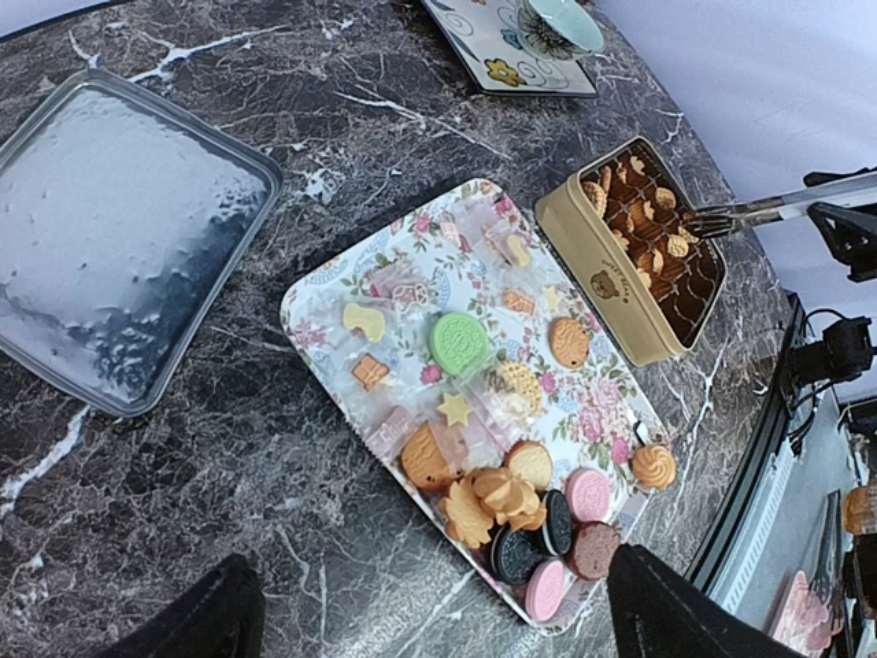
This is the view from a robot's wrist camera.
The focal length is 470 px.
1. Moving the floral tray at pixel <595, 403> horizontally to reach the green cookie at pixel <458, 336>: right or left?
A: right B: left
B: left
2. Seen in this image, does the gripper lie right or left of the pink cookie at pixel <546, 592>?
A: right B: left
B: left
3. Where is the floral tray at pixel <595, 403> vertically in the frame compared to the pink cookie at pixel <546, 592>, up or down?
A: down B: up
B: up
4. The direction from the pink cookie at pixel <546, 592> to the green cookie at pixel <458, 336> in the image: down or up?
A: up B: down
A: up
